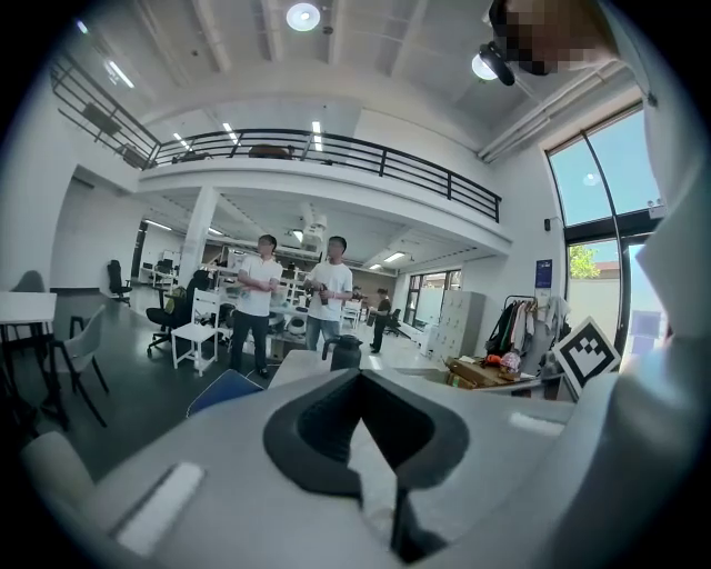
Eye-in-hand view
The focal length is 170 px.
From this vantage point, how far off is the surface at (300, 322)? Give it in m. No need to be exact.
2.3
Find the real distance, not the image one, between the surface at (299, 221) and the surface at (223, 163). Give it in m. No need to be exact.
2.1
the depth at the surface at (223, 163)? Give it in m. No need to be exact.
1.8
